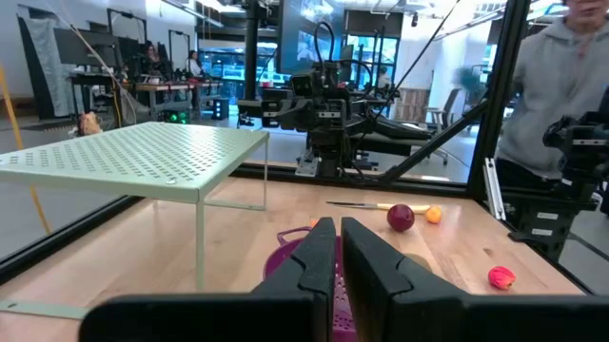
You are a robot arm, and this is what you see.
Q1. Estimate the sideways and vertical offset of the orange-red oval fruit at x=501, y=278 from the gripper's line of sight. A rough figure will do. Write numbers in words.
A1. right: twenty-five centimetres, down: twenty-one centimetres

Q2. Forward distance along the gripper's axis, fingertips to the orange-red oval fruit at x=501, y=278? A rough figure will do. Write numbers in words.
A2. twenty-four centimetres

